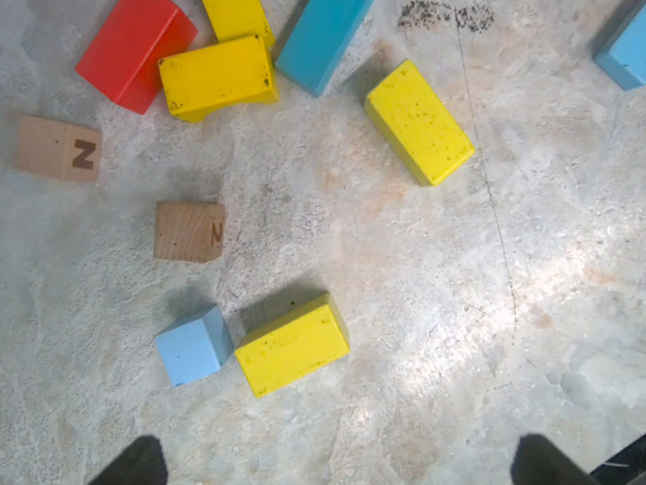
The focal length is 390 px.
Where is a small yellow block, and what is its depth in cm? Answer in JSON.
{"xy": [216, 76], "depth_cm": 20.5}
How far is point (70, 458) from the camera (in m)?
0.249
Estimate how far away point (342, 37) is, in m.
0.215
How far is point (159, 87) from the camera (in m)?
0.229
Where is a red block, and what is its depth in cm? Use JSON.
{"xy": [146, 30], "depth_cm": 20.3}
